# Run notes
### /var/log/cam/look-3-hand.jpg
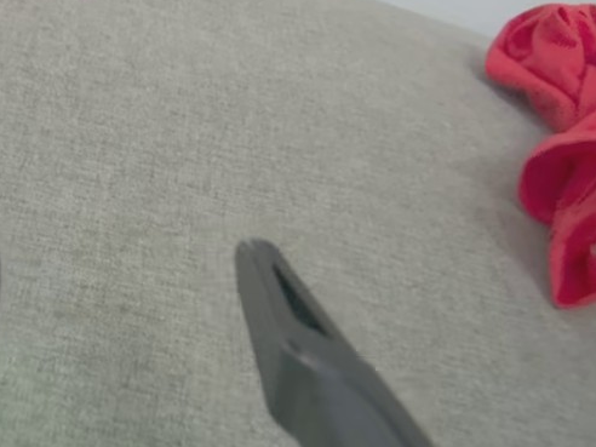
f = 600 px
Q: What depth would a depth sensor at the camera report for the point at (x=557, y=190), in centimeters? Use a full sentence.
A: The camera depth at the point at (x=557, y=190) is 24.8 cm.
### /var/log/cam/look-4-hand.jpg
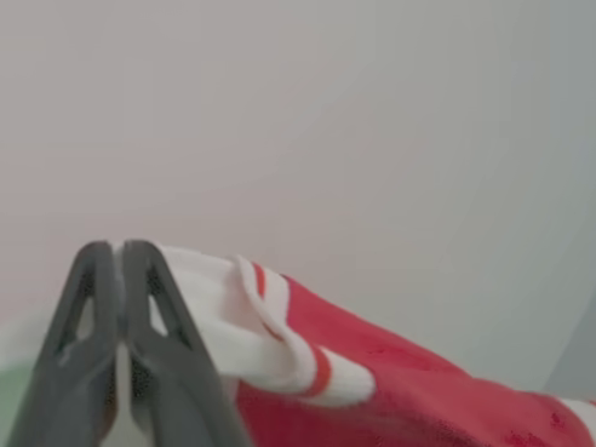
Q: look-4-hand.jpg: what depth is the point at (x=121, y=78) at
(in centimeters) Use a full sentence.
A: The estimated depth of the point at (x=121, y=78) from the camera is 28.9 cm.
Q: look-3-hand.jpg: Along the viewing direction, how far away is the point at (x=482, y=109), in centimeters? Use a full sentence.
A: The range from the camera to the point at (x=482, y=109) is 31.4 cm.
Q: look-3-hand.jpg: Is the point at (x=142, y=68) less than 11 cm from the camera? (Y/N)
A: N
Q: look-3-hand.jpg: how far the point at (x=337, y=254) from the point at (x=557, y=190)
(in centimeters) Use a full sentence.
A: distance from the point at (x=337, y=254) to the point at (x=557, y=190) is roughly 9.4 cm
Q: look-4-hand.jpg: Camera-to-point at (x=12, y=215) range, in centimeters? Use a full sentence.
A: The camera's distance to the point at (x=12, y=215) comes out to 27.1 cm.
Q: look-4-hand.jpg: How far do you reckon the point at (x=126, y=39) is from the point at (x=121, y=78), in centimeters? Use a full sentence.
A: The distance of the point at (x=126, y=39) from the point at (x=121, y=78) is about 2.0 cm.
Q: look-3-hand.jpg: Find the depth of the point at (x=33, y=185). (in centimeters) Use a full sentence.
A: The camera depth at the point at (x=33, y=185) is 16.6 cm.
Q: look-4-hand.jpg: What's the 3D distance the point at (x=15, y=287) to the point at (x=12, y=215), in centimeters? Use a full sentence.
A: The real-world distance between the point at (x=15, y=287) and the point at (x=12, y=215) is approximately 3.9 cm.
